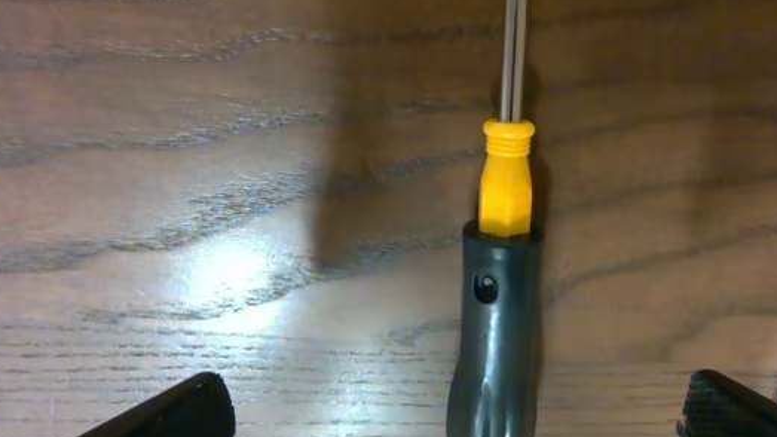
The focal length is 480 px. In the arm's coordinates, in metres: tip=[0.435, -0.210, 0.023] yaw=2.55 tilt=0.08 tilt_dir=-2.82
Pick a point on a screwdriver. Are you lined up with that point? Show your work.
Screwdriver: at (491, 406)
Going straight down, the gripper lands at: (442, 321)
Gap right in the picture ≈ 0.011 m
Gap up in the picture ≈ -0.013 m
Picture right, in the arm's axes = (cos(yaw), sin(yaw)) = (cos(2.55), sin(2.55)) = (-0.830, 0.558)
Picture up, in the arm's axes = (-sin(yaw), cos(yaw)) = (-0.558, -0.830)
Move = gap right × picture right + gap up × picture up = 0.011 × (-0.830, 0.558) + (-0.013) × (-0.558, -0.830) = (-0.002, 0.017) m
New position = tip + move = (0.435, -0.210) + (-0.002, 0.017) = (0.433, -0.193) m
Distance to move = √((-0.002)² + 0.017²) = 0.017 m
Lined up (within 0.02 m)? 0.017 < 0.02, so yes
